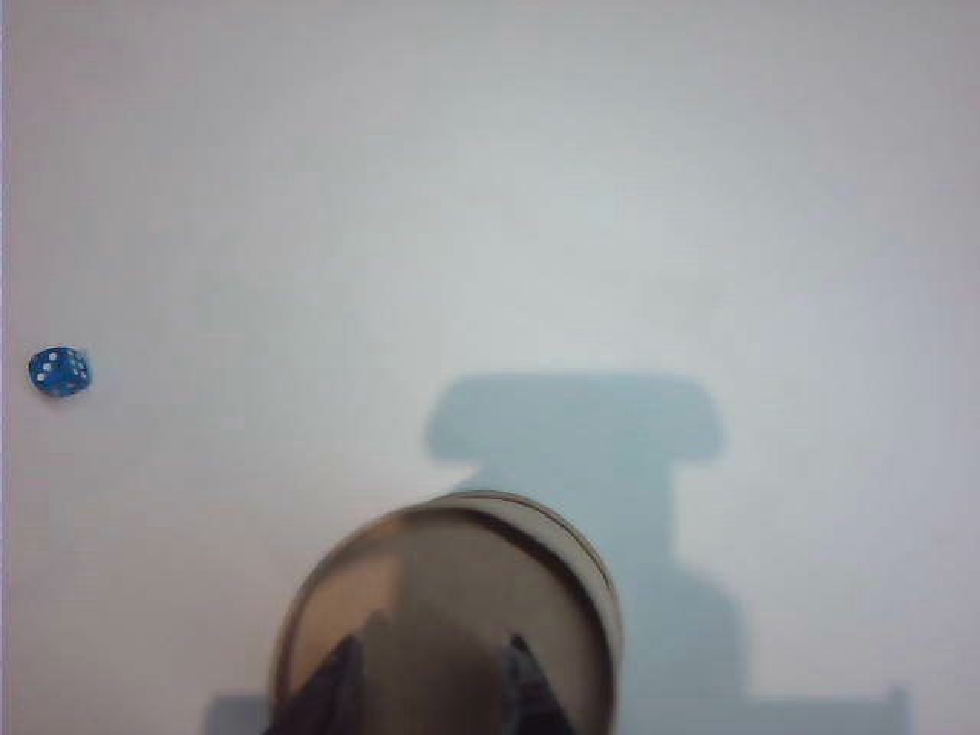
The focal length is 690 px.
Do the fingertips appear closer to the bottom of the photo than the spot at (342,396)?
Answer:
yes
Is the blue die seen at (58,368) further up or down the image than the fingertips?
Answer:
up
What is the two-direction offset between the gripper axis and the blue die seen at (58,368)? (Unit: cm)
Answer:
left 12.5 cm, then down 2.9 cm
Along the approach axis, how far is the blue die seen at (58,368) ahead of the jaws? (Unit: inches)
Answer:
4.5 in
